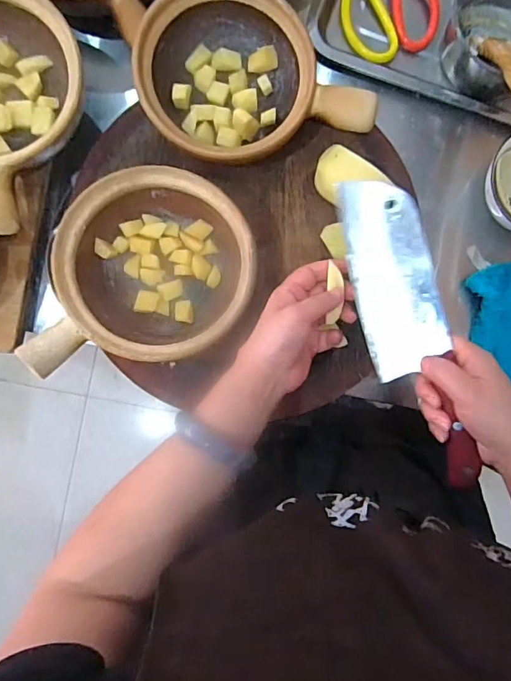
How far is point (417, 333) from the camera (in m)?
0.407
